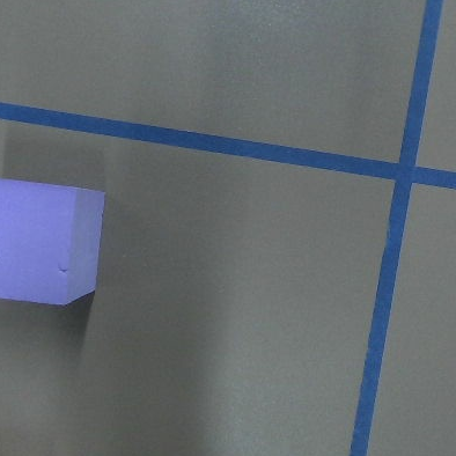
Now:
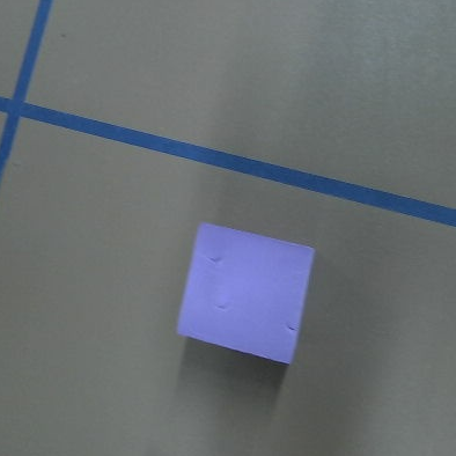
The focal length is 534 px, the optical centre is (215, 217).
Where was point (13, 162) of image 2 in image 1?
out of view
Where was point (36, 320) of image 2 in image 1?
out of view
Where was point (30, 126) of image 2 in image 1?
out of view
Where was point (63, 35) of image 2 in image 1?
out of view
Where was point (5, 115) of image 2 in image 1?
out of view
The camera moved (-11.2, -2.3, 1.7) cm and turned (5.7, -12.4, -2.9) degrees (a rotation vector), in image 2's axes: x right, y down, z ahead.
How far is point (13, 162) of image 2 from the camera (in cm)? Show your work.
Same point in image 1: out of view, so can't triangulate
Estimated depth ≈ 39.5 cm
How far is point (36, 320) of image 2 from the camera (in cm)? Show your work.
Same point in image 1: out of view, so can't triangulate
Estimated depth ≈ 37.9 cm
